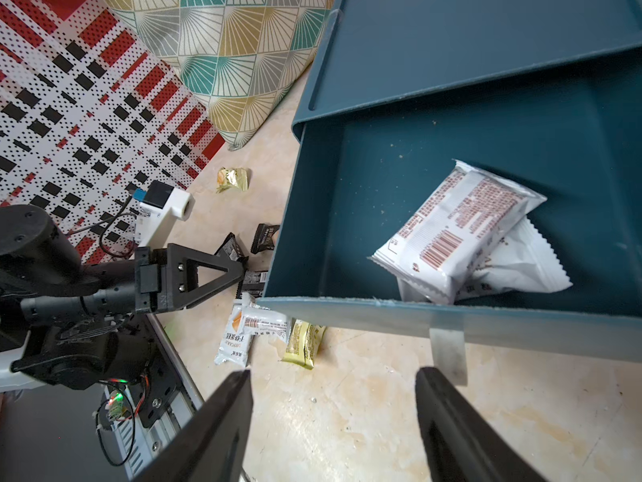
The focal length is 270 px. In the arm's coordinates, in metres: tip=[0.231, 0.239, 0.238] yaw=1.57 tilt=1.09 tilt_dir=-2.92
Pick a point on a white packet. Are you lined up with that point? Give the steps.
White packet: at (478, 203)
Spot straight below the gripper: (417, 416)
Error right in the picture ≈ 0.072 m
Error up in the picture ≈ 0.088 m
Picture right, in the arm's axes = (cos(yaw), sin(yaw)) = (cos(1.57), sin(1.57)) = (0.001, 1.000)
Picture up, in the arm's axes = (-sin(yaw), cos(yaw)) = (-1.000, 0.001)
Move = error right · picture right + error up · picture up = 0.072 · (0.001, 1.000) + 0.088 · (-1.000, 0.001) = (-0.088, 0.072) m
Target = tip + move = (0.231, 0.239) + (-0.088, 0.072) = (0.143, 0.311) m
Distance to move = √((-0.088)² + 0.072²) = 0.114 m
Lined up (within 0.02 m)? 0.114 ≥ 0.02, so no
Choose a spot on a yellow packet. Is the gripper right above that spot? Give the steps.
Yellow packet: at (307, 333)
Spot straight below the gripper: (417, 416)
Error right in the picture ≈ -0.114 m
Error up in the picture ≈ 0.080 m
Picture right, in the arm's axes = (cos(yaw), sin(yaw)) = (cos(1.57), sin(1.57)) = (0.001, 1.000)
Picture up, in the arm's axes = (-sin(yaw), cos(yaw)) = (-1.000, 0.001)
Move = error right · picture right + error up · picture up = -0.114 · (0.001, 1.000) + 0.080 · (-1.000, 0.001) = (-0.080, -0.114) m
Target = tip + move = (0.231, 0.239) + (-0.080, -0.114) = (0.151, 0.125) m
Distance to move = √((-0.080)² + (-0.114)²) = 0.139 m
Lined up (within 0.02 m)? 0.139 ≥ 0.02, so no
